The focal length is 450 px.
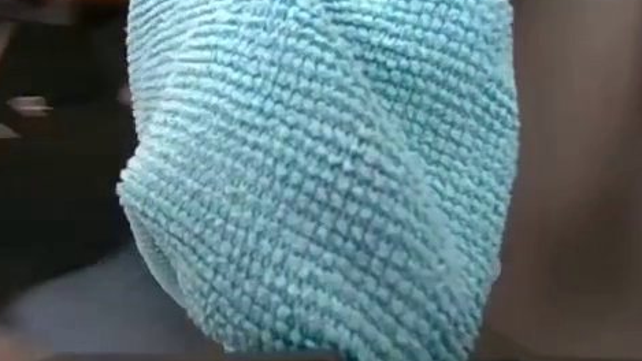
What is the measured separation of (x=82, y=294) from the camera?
750 mm

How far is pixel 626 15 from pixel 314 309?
0.537 m

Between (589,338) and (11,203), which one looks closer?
(589,338)

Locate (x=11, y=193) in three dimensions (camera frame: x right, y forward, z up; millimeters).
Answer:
(-513, 726, -22)

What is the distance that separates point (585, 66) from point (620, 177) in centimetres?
13.7

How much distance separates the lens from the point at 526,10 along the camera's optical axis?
512 mm

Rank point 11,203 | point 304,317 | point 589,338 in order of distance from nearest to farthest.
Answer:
point 304,317
point 589,338
point 11,203

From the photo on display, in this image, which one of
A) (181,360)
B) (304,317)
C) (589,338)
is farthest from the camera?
(589,338)

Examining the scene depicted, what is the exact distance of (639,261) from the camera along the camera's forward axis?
30.9 cm

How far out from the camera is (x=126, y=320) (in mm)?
726

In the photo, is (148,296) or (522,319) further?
(148,296)

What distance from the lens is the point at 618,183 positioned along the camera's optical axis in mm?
349

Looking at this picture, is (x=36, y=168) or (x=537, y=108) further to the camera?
(x=36, y=168)

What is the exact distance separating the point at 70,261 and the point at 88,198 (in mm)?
112

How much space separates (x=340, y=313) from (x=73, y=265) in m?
0.824

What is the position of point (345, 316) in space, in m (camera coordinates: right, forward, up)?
(0.003, 0.062, -0.019)

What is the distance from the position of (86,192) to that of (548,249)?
716 mm

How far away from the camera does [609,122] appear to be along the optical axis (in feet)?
1.262

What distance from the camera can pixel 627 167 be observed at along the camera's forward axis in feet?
1.161

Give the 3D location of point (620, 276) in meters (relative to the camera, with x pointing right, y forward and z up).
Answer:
(0.210, 0.307, -0.067)

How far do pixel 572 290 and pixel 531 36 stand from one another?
29.5 centimetres

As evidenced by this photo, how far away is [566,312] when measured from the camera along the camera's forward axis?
30.6 cm

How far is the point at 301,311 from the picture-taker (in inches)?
2.48
